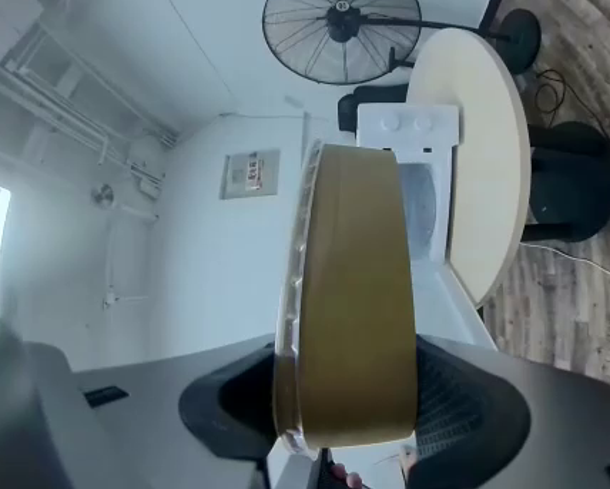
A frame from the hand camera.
Give me the depth of point 285,104.
(a) 1.86 m
(b) 3.45 m
(a) 1.86 m
Which is nearest the camera out of point 185,178 and point 478,337?
(a) point 478,337
(b) point 185,178
(a) point 478,337
How far back from the lens is point 153,255?
(a) 2.01 m
(b) 3.74 m
(c) 1.08 m
(d) 6.97 m
(a) 2.01 m
How far is point 307,324 from where the picture was taken?
(a) 0.02 m
(b) 0.01 m
(c) 0.08 m
(d) 0.04 m
(c) 0.08 m
How far off is point 224,227 from whoever took this picture?
(a) 1.86 m
(b) 7.43 m
(c) 3.72 m
(d) 0.93 m
(a) 1.86 m
Now find how far point 153,255 is from point 478,337.
(a) 3.60 m
(b) 2.50 m
(b) 2.50 m
